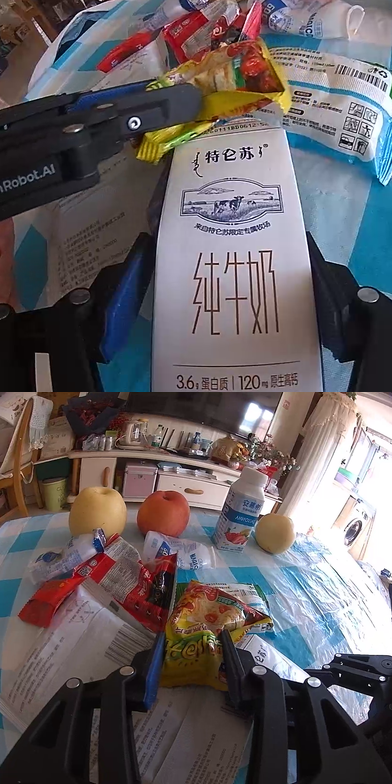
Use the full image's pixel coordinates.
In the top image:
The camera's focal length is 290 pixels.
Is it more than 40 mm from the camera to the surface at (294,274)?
Yes
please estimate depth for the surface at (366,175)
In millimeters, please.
130
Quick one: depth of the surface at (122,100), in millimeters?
114
